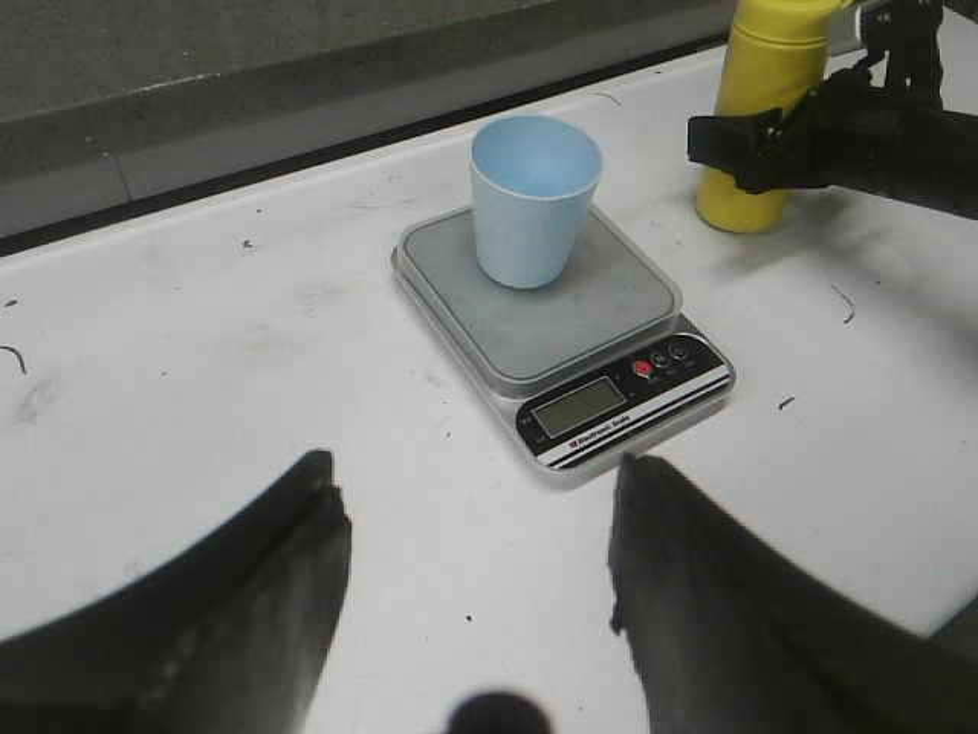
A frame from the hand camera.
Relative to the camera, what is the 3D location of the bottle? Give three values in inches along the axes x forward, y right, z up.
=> (17.7, 6.7, 6.4)
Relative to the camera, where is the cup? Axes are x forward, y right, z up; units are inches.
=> (17.8, 1.1, 4.0)
